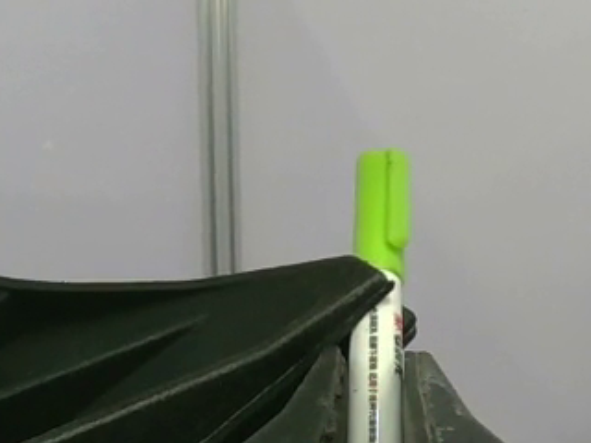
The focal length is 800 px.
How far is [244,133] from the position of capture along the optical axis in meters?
0.910

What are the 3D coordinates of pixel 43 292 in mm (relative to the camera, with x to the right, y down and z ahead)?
(-53, 15, 175)

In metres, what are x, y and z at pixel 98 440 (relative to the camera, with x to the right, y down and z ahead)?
(-0.032, 0.036, 0.132)

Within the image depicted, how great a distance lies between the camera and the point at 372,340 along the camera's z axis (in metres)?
0.142

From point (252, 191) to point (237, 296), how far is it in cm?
74.6

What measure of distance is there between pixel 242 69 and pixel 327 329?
79.1 centimetres

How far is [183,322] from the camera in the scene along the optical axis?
160mm

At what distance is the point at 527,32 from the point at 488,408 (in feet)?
1.168

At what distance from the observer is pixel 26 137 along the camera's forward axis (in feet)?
2.541

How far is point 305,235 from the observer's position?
2.833ft

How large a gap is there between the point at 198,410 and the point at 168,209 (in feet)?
2.529

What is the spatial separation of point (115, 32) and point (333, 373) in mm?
783

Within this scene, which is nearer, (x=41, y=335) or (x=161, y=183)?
(x=41, y=335)

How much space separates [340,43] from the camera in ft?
2.749

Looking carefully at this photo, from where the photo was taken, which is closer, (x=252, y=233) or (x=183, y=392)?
(x=183, y=392)

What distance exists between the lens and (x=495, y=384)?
29.30 inches

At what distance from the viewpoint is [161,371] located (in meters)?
0.150

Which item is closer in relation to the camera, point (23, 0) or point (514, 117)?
point (514, 117)

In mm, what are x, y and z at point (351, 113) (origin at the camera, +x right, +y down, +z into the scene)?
(60, -110, 830)

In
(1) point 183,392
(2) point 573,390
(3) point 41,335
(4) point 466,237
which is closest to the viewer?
(1) point 183,392

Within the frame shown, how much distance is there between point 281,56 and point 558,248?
36.6 centimetres

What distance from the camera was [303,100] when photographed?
0.864m

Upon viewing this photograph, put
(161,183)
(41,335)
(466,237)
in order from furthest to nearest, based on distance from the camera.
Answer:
(161,183) > (466,237) > (41,335)
